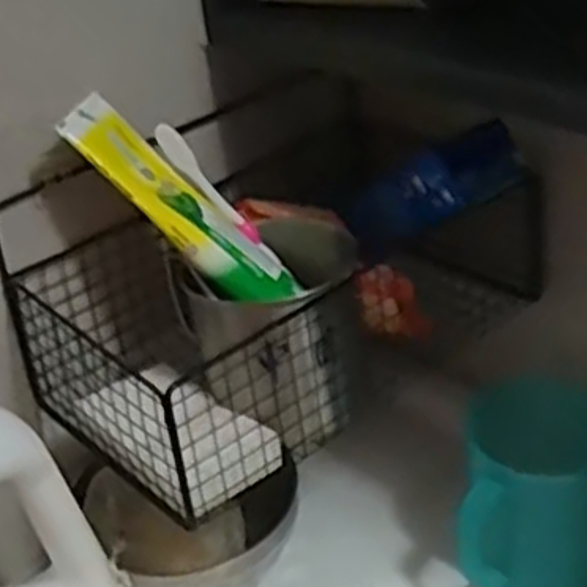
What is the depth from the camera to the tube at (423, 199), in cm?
55.2
